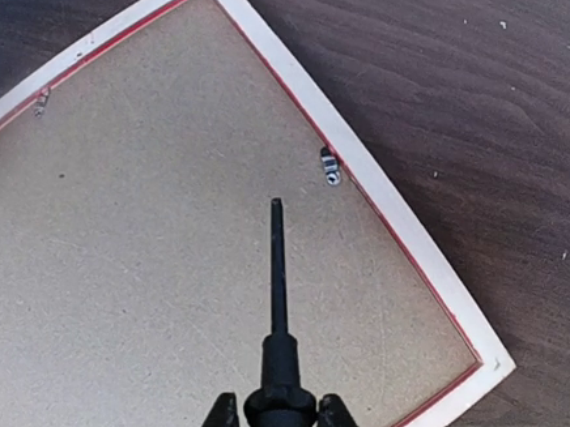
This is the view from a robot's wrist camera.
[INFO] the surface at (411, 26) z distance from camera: 29cm.
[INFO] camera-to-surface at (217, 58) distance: 28cm.
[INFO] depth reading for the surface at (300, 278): 25cm.
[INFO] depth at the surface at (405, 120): 27cm.
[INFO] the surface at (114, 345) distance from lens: 24cm.
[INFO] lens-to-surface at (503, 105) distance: 27cm.
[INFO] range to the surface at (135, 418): 24cm.
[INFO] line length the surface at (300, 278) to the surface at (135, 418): 13cm.
